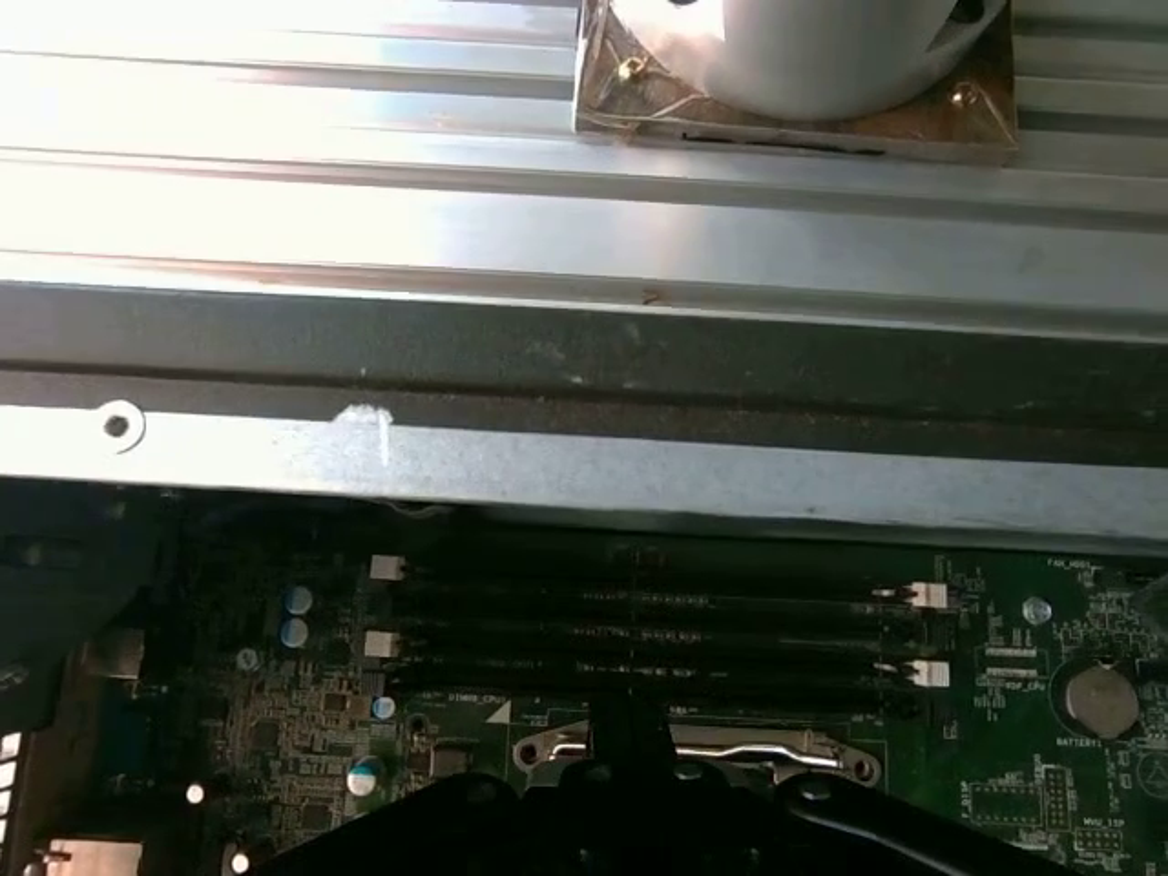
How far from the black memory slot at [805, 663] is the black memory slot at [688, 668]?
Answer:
3.3cm.
